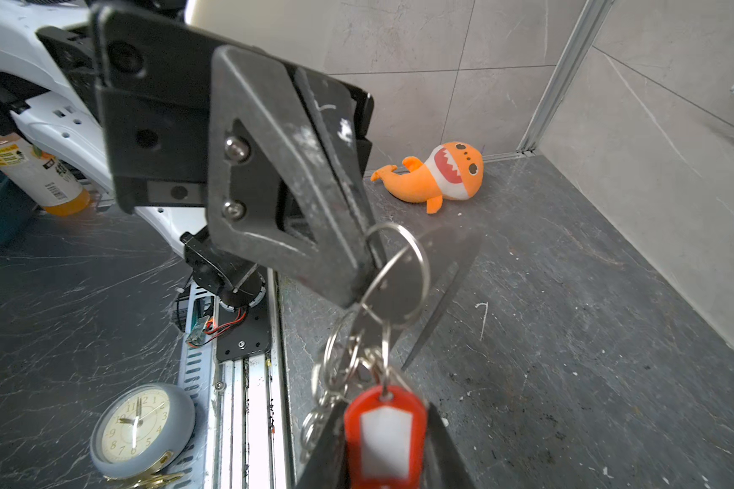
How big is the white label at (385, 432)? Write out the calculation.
Physical size ≈ 1.8 cm
Edge pixels: (383, 478), (387, 406)
Size in the image = √((387 - 383)² + (478 - 406)²) = 72 px
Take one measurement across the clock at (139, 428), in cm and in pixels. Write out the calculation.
Physical size ≈ 9.0 cm
Edge pixels: (113, 402), (171, 460)
Size in the image = √((171 - 113)² + (460 - 402)²) = 82 px
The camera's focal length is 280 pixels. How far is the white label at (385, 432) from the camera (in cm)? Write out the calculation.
Distance from the camera = focal length · physical size / size in the image = 280 · 1.8 / 72 = 7.0 cm
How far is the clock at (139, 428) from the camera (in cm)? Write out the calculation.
Distance from the camera = focal length · physical size / size in the image = 280 · 9.0 / 82 = 30.7 cm
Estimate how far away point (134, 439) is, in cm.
29.7
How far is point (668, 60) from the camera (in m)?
0.52
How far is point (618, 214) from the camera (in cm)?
63.4
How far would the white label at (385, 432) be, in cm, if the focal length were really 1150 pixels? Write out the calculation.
Distance from the camera = focal length · physical size / size in the image = 1150 · 1.8 / 72 = 28.8 cm
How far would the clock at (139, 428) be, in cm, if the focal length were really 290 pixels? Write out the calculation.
Distance from the camera = focal length · physical size / size in the image = 290 · 9.0 / 82 = 31.8 cm
